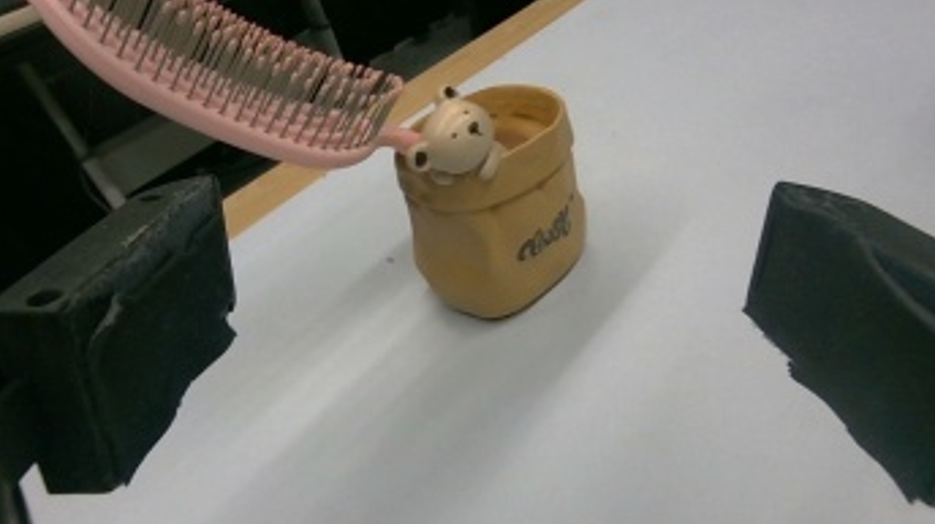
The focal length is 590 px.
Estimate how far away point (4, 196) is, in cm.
138.1
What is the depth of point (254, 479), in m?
0.234
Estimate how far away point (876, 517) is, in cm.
16.8
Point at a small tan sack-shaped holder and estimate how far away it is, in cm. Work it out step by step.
Pixel: (498, 221)
Edges: (412, 220), (577, 186)
Span in the image = √((577 - 412)² + (220 - 186)²) = 168 px
Actual span ≈ 7.4 cm
Depth = focal length × actual span / span in the image = 590 × 7.4 / 168 = 26.0 cm
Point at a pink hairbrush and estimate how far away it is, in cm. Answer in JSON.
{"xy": [183, 52], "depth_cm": 16.1}
